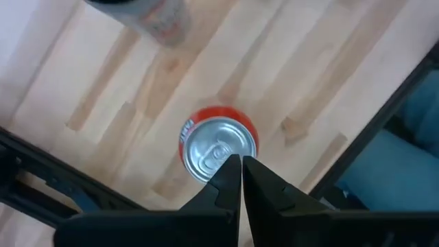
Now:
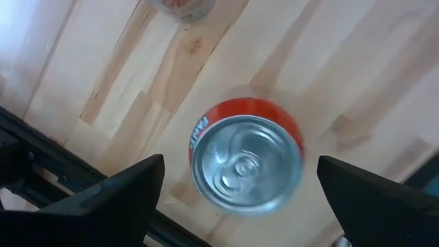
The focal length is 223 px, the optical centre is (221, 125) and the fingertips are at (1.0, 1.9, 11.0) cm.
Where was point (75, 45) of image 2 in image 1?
[64, 63]
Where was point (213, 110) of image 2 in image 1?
[195, 114]
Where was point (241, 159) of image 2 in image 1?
[217, 147]
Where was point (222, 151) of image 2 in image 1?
[203, 142]
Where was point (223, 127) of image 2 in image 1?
[204, 125]
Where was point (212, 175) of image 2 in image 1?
[197, 160]
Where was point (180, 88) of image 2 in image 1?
[160, 99]
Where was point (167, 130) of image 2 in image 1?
[149, 134]
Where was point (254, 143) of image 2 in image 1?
[225, 136]
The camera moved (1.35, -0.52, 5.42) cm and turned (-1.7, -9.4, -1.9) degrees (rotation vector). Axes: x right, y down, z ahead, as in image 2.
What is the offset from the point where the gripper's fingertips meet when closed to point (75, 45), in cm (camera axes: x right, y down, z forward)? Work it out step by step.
Same point in image 1: (64, 63)
Lens distortion: small
With the camera's turn undone = (64, 63) rotated by (1.7, 9.4, 1.9) degrees = (114, 58)
Disparity in x = 114 - 75 = 39 px
Pixels from centre = 114 - 221 = -107 px
Depth = (focal length * move right - pixels from centre * move ahead) / disparity = (223 * 1.35 - (-107) * 5.42) / 39 = (301.05 - (-579.94)) / 39 = 880.99 / 39 = 22.6 cm
Right of the camera ≈ -15.0 cm
Down from the camera ≈ -8.2 cm
Offset = (right, down, depth) - fingertips = (-15.0, -8.2, 22.6) - (1.0, 1.9, 11.0) = (-16.0, -10.1, 11.6) cm
If I closed now, would that point be between the fingertips? no
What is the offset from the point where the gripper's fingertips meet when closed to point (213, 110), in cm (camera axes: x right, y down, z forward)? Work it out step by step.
Same point in image 1: (195, 114)
Lens distortion: small
With the camera's turn undone = (195, 114) rotated by (1.7, 9.4, 1.9) degrees = (232, 107)
Disparity in x = 232 - 213 = 19 px
Pixels from centre = 232 - 221 = 11 px
Depth = (focal length * move right - pixels from centre * move ahead) / disparity = (223 * 1.35 - 11 * 5.42) / 19 = (301.05 - 59.62) / 19 = 241.43 / 19 = 12.7 cm
Right of the camera = (x - centre x) * depth / focal length = (213 - 221) * 12.7 / 223 = -0.5 cm
Down from the camera = (y - centre y) * depth / focal length = (110 - 125) * 12.7 / 223 = -0.9 cm
Offset = (right, down, depth) - fingertips = (-0.5, -0.9, 12.7) - (1.0, 1.9, 11.0) = (-1.5, -2.8, 1.7) cm
If I closed now, would that point be between the fingertips? no
